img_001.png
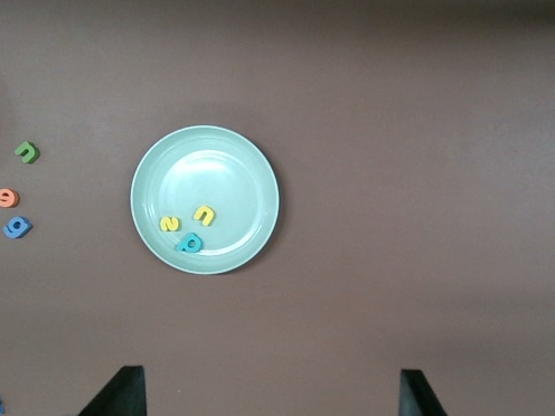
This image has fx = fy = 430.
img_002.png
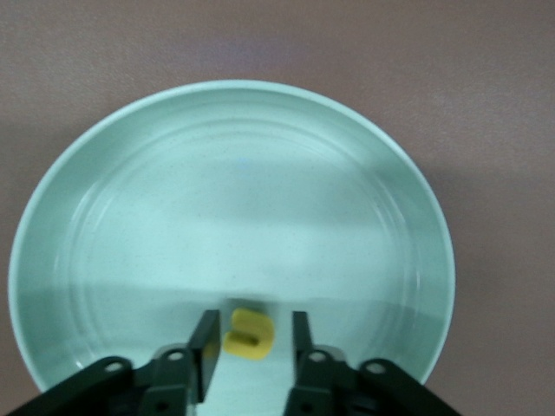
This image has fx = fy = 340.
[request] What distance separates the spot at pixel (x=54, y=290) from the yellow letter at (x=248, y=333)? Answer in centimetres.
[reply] Approx. 9.2 cm
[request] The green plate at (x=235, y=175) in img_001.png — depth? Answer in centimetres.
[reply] Approx. 60.2 cm
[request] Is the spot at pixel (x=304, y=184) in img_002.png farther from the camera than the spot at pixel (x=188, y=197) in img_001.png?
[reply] Nope
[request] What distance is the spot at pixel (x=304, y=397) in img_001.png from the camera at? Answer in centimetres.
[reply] Approx. 61.0 cm
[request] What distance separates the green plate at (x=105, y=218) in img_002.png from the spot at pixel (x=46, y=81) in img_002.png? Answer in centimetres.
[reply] Approx. 6.6 cm
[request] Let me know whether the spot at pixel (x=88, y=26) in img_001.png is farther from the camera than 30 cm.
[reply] Yep
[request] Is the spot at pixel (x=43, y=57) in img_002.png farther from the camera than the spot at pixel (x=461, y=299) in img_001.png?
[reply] Nope
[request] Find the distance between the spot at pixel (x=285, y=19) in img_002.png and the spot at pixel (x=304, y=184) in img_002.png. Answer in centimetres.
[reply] Approx. 7.5 cm
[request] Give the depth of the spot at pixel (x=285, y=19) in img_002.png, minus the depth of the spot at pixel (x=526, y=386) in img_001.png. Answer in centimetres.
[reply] -43.4 cm
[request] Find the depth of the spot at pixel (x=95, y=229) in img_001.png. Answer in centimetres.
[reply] Approx. 62.5 cm
